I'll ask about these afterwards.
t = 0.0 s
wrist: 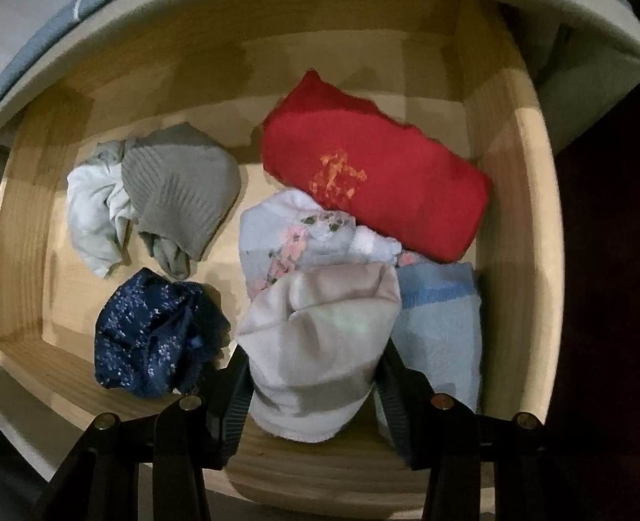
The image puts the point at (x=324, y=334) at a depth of 93 millimetres.
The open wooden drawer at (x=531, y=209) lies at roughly 100 millimetres from the camera.
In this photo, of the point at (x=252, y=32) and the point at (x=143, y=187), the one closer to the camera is the point at (x=143, y=187).
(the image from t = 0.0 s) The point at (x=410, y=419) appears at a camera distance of 72 millimetres.
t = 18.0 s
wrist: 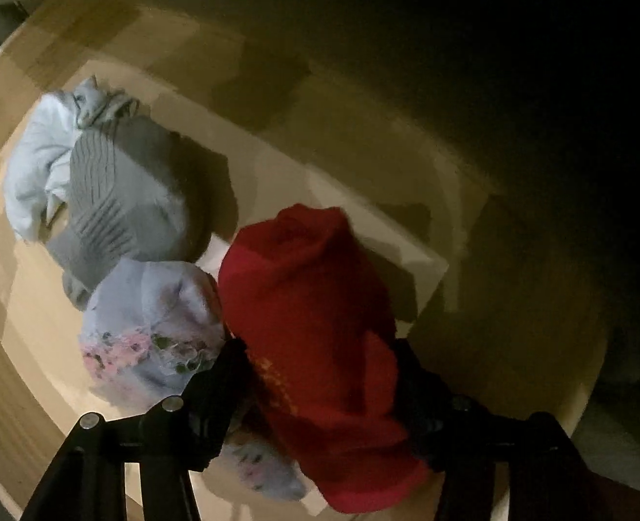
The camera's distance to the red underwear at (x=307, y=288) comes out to 82 millimetres.
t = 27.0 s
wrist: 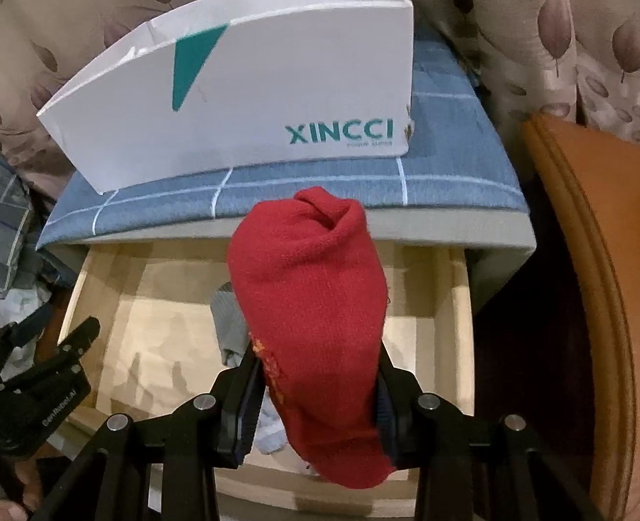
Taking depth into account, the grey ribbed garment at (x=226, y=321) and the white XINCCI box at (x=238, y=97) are 195 millimetres apart.
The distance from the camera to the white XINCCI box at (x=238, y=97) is 162 millimetres.
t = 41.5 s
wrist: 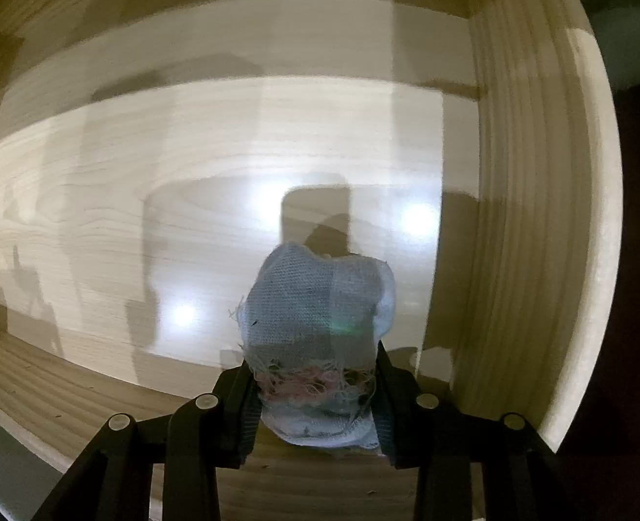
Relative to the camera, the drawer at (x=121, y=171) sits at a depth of 111 millimetres.
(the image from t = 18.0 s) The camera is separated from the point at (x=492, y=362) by 132 millimetres.
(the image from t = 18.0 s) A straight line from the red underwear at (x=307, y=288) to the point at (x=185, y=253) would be 65 millimetres long.
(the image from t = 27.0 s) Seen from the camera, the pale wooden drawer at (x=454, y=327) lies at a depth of 208 millimetres.
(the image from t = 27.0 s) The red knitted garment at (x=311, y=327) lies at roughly 84 millimetres from the camera.
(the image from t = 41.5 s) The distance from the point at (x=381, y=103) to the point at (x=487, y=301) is 90 millimetres.
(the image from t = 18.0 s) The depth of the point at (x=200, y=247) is 132 millimetres.
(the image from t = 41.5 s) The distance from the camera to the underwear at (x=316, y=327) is 86 millimetres.
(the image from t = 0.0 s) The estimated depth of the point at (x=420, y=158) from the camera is 132 millimetres.
